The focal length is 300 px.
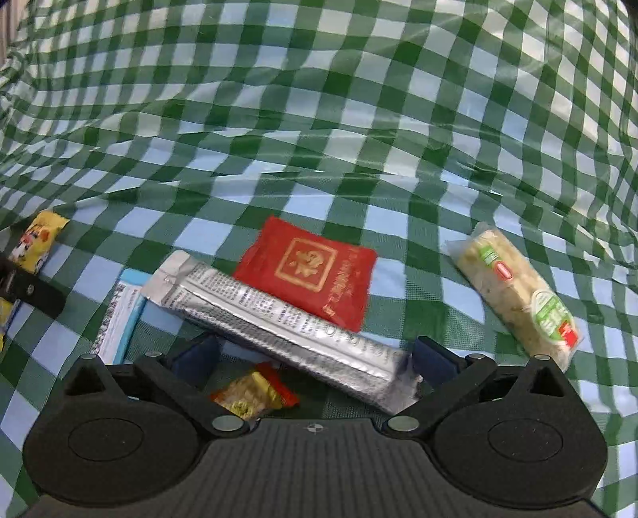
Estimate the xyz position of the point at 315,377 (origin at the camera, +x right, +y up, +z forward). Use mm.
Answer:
(0, -53, 136)

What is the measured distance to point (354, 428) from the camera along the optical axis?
0.182 feet

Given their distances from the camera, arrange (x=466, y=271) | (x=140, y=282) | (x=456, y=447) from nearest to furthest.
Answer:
1. (x=456, y=447)
2. (x=140, y=282)
3. (x=466, y=271)

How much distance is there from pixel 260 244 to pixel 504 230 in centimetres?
21.6

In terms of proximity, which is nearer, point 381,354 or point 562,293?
point 381,354

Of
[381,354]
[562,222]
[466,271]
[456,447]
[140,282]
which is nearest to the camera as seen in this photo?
[456,447]

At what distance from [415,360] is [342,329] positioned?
0.041m

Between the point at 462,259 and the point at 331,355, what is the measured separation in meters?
0.121

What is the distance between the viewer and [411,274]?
0.613 feet

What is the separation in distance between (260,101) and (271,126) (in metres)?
0.035

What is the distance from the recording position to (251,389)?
0.421 ft

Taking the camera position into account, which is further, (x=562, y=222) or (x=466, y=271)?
(x=562, y=222)

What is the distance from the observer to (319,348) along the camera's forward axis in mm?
140

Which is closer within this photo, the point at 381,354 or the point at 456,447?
the point at 456,447

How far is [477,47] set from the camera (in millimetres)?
231

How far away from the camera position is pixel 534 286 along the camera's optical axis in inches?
6.35

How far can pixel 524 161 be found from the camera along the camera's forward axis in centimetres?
27.1

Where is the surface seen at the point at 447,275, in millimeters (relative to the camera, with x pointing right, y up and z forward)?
(89, -6, 190)

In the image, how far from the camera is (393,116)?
0.284 metres

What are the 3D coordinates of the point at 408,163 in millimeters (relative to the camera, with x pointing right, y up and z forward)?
(93, 104, 277)

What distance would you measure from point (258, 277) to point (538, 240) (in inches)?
10.26

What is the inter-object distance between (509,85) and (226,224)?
342mm

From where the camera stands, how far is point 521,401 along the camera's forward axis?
2.16 inches
